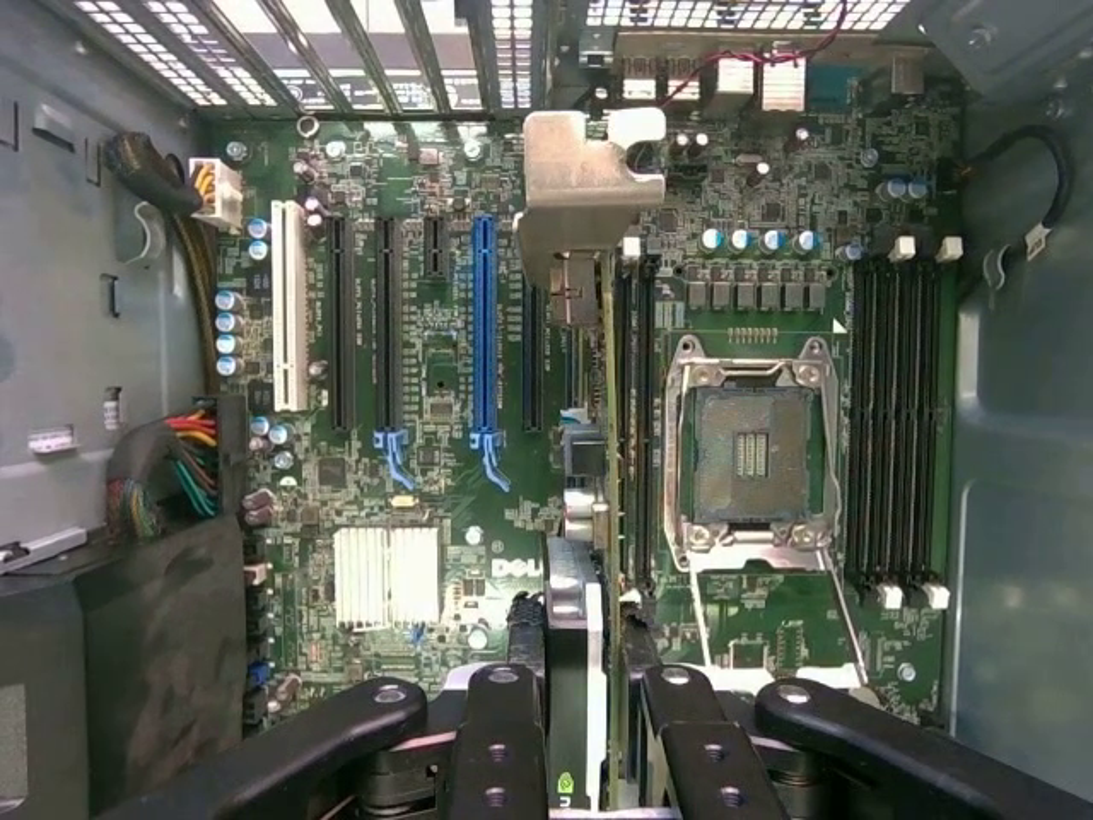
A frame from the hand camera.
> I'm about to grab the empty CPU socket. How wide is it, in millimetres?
74 mm
